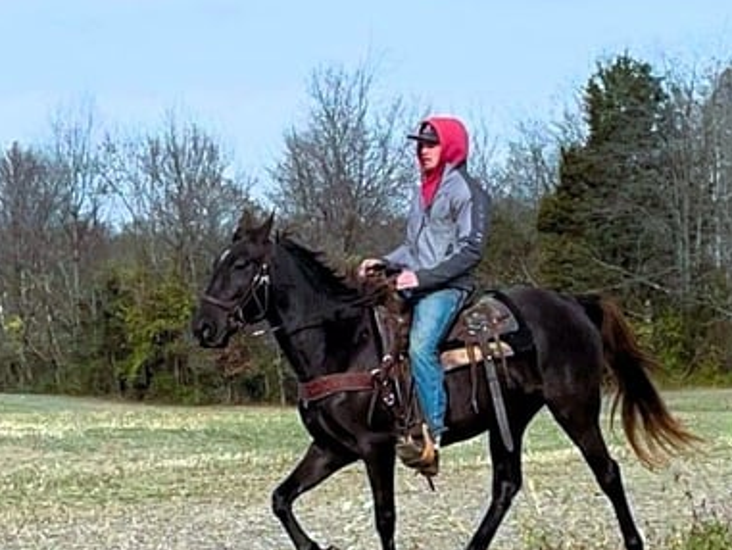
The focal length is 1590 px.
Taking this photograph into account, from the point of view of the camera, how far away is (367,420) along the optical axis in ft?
26.0

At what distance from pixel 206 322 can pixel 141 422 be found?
40338 millimetres

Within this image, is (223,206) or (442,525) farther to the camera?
(223,206)

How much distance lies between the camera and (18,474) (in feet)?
93.3

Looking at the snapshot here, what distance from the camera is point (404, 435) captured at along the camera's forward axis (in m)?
8.01

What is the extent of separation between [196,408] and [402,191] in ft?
111

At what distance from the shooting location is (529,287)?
28.7ft

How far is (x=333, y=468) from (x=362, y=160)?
2096cm

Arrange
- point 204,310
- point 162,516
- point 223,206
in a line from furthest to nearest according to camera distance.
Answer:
point 223,206, point 162,516, point 204,310

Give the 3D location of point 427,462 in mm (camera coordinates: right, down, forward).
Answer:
(315, 960, 8119)

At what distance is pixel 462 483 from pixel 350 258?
1623 centimetres

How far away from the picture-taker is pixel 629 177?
53708 millimetres

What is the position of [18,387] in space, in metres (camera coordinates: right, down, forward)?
(-14.77, 4.78, 67.97)

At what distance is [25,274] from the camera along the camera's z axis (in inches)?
2598

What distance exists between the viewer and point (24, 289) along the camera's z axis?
65858mm

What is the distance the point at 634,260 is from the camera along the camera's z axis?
179 ft

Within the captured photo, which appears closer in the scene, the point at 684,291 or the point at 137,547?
the point at 137,547

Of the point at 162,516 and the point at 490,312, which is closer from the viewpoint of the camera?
the point at 490,312

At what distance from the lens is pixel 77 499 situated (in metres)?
23.4

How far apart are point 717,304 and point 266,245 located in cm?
4951

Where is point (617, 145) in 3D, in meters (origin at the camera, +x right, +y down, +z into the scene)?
(8.69, -4.48, 54.60)

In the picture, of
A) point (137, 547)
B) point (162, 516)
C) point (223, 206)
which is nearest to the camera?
point (137, 547)

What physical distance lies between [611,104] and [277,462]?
28666 mm
